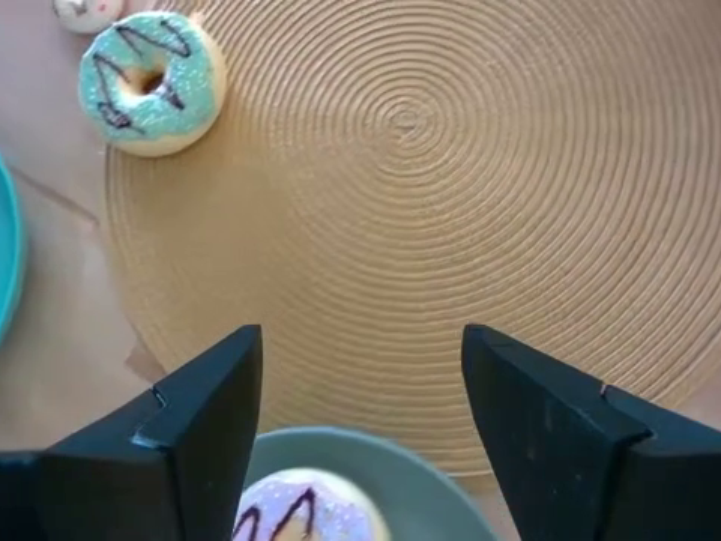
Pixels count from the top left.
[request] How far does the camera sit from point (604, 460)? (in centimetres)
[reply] 6.4 cm
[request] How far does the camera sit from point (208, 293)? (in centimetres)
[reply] 26.1 cm
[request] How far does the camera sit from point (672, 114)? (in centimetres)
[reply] 24.9 cm
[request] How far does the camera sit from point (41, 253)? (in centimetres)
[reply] 27.7 cm
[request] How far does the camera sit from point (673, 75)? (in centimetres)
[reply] 25.2 cm
